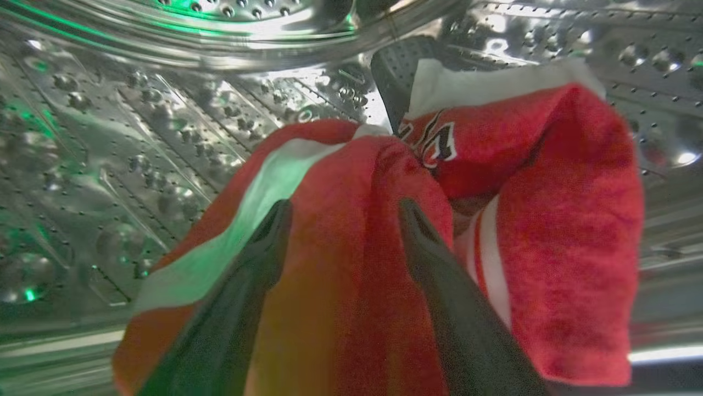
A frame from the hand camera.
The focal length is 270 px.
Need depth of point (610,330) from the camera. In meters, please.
0.075 meters from the camera.

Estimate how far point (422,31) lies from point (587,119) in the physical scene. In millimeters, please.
207 millimeters

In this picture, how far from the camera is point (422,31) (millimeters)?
Around 261 millimeters.

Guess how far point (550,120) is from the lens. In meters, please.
The camera is 0.111 meters from point (550,120).

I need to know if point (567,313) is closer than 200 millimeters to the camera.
yes

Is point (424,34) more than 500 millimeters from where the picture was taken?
no

